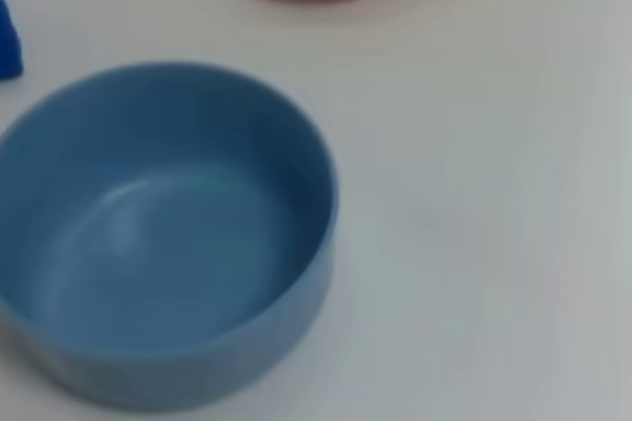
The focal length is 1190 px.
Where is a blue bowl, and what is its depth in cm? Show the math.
Pixel: (151, 220)
Opposite edges: (14, 329), (315, 128)
Span in the image = √((315 − 14)² + (329 − 128)²) = 362 px
Actual span ≈ 11.5 cm
Depth = focal length × actual span / span in the image = 1190 × 11.5 / 362 = 37.8 cm
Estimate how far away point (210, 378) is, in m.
0.364
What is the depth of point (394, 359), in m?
0.396
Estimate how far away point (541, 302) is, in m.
0.414
